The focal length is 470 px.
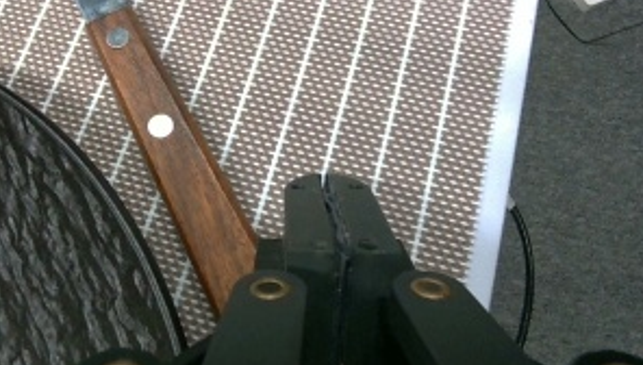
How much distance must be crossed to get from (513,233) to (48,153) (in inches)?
30.15

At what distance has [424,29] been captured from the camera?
0.131m

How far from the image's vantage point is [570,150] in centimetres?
82.6

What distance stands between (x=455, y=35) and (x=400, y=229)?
0.056 metres

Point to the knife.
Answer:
[168,157]

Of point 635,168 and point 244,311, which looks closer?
point 244,311

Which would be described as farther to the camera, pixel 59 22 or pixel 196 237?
pixel 59 22

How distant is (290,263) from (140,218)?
55 millimetres

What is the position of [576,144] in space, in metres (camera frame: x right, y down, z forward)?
(0.428, -0.064, 0.829)

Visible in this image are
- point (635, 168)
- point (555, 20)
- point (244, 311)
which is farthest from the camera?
point (555, 20)

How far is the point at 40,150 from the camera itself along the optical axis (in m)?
0.095

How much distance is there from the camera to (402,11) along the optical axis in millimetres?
132

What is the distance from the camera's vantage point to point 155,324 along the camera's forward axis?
0.284ft

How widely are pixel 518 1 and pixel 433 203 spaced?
0.064 meters

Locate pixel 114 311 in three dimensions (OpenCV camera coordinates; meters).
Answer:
(-0.040, 0.025, 0.087)

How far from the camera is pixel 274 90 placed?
0.124 m

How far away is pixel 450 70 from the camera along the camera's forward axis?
0.420 feet

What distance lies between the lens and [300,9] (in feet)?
0.427
